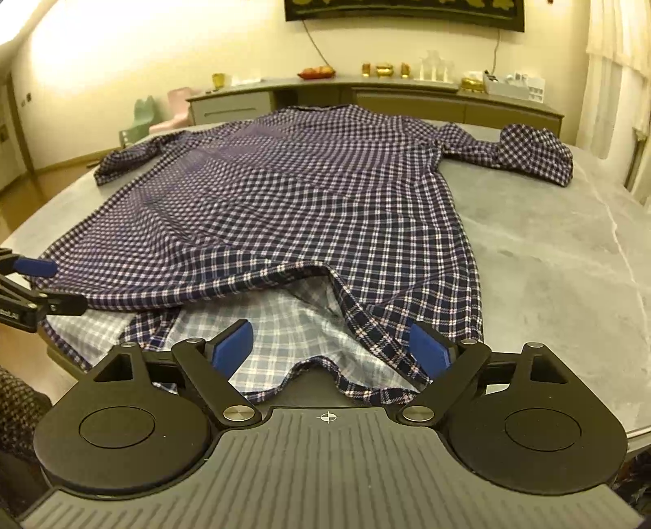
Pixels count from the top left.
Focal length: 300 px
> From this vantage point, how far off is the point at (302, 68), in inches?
Approximately 64.3 in.
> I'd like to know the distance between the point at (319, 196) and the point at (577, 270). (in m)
0.276 m
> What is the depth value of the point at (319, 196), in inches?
Looks like 12.7 in.
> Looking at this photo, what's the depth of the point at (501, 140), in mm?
Approximately 387 mm.
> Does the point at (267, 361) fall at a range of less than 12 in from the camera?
yes
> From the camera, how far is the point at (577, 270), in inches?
About 8.5 in from the camera.
